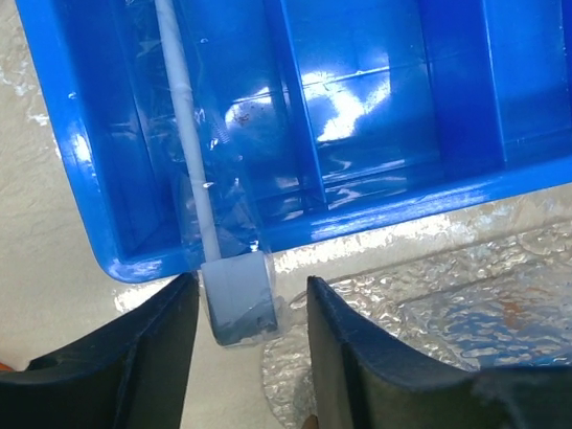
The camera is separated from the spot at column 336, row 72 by 224 mm.
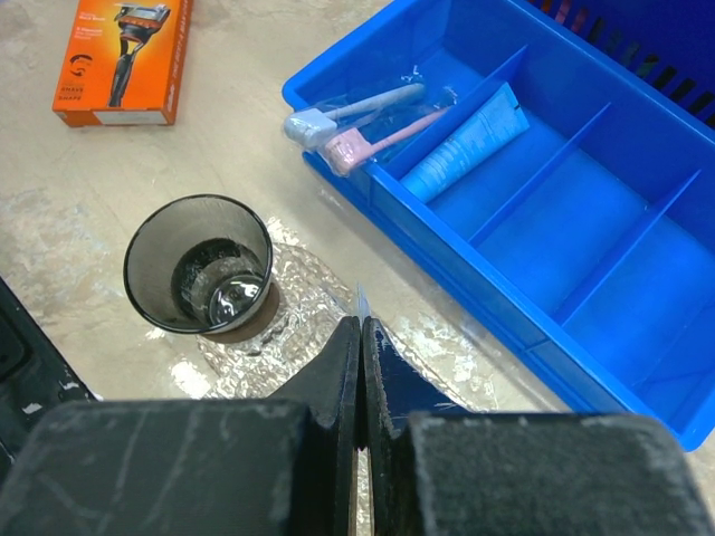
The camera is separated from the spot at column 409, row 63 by 401 mm.
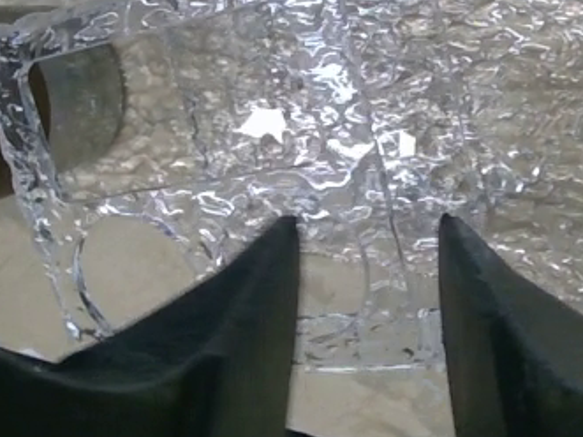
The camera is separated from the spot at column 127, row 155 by 276 mm.
